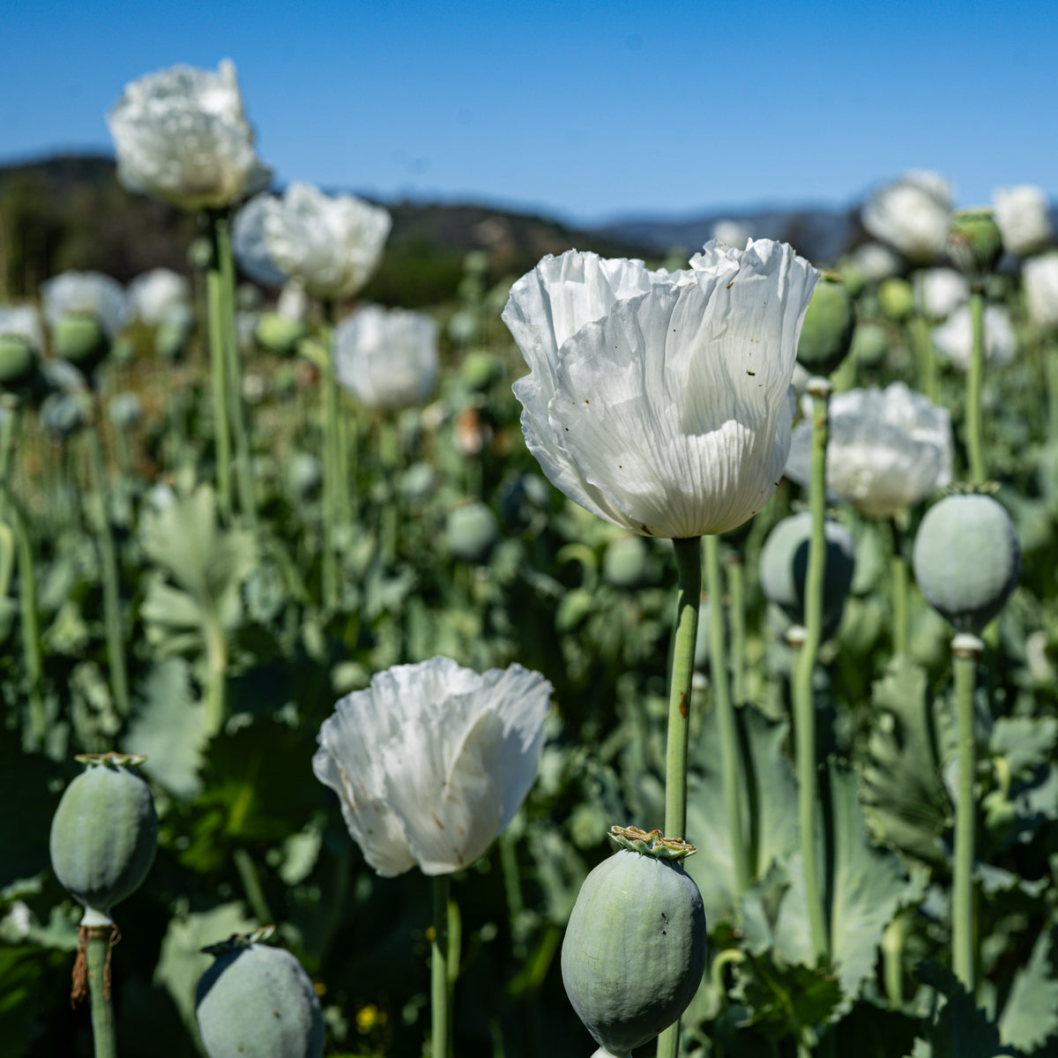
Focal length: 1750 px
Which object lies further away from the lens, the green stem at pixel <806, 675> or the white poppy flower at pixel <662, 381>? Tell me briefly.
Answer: The green stem, I'd say.
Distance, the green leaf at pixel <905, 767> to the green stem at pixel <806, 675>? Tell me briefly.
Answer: Roughly 13.7 centimetres.
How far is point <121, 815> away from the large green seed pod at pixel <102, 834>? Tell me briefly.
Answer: About 0.8 centimetres apart.
